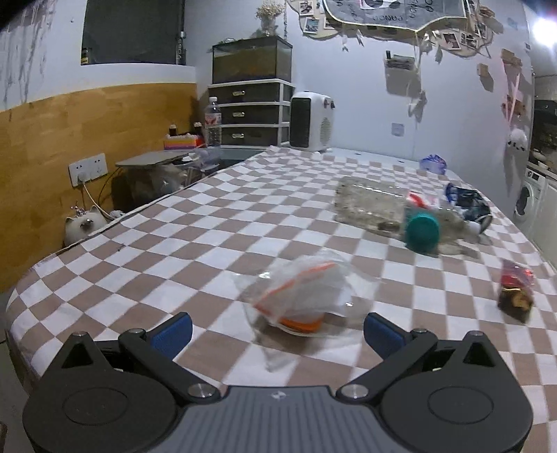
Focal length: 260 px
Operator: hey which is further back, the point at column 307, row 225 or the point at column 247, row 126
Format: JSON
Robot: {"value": "point at column 247, row 126"}
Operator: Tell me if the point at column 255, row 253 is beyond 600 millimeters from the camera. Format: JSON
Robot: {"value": false}
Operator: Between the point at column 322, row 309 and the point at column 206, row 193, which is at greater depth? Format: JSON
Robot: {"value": "point at column 206, row 193"}
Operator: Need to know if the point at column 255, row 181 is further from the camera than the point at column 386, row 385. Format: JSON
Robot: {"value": true}
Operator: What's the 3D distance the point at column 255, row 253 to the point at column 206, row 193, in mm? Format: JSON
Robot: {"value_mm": 240}
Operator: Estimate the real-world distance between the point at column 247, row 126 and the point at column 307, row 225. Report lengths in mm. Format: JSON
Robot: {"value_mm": 772}
